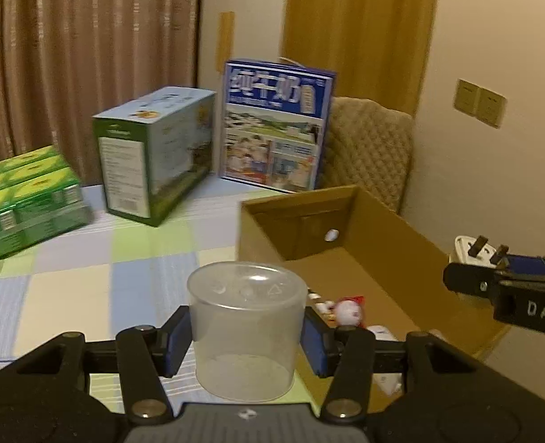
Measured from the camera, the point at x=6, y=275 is 43 cm away.
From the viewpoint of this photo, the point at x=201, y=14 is 124 cm away.
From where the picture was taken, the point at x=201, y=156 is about 73 cm away.
